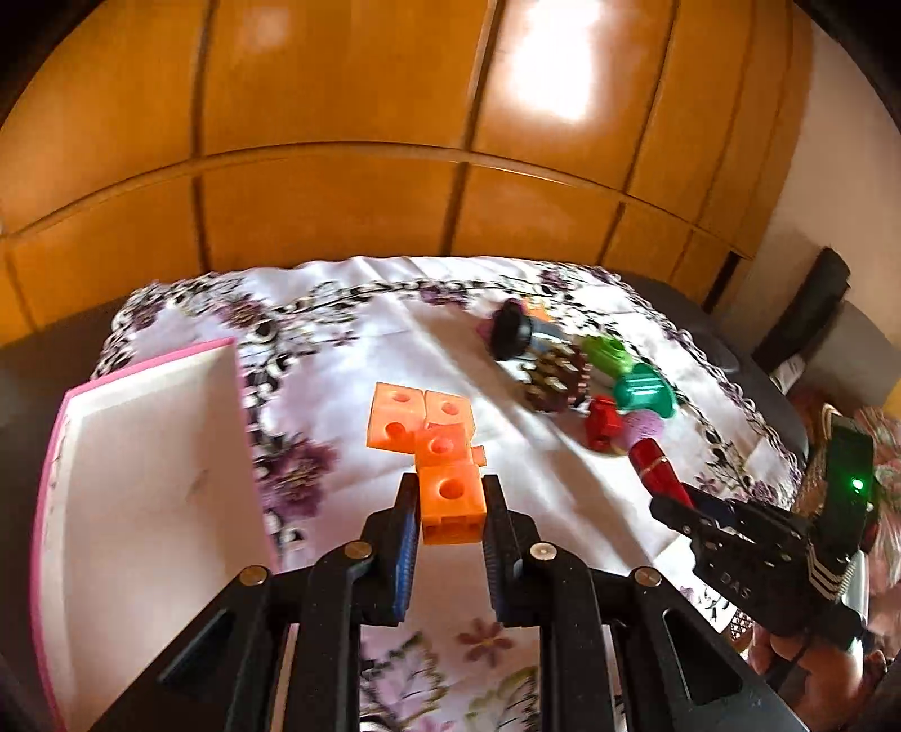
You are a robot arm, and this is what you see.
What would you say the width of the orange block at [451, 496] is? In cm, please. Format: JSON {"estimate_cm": 1.9}
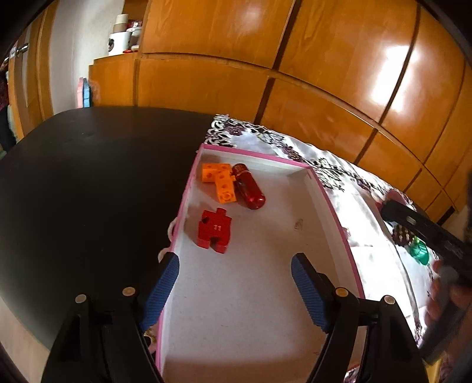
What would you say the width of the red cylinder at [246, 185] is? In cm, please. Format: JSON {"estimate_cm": 2.4}
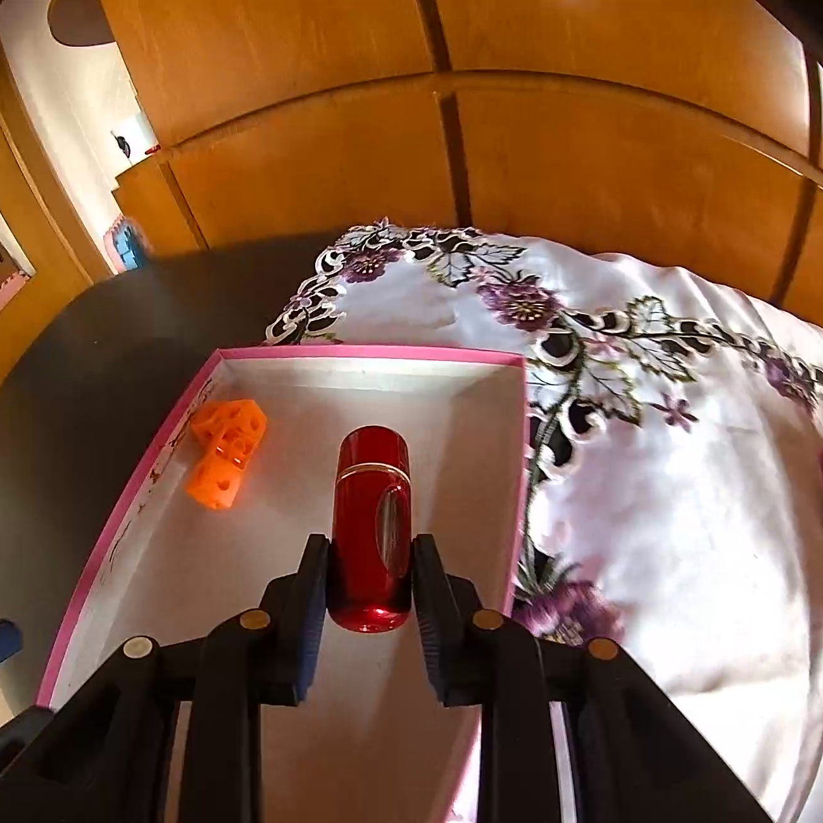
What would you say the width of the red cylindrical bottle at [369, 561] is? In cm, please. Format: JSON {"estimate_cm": 2.4}
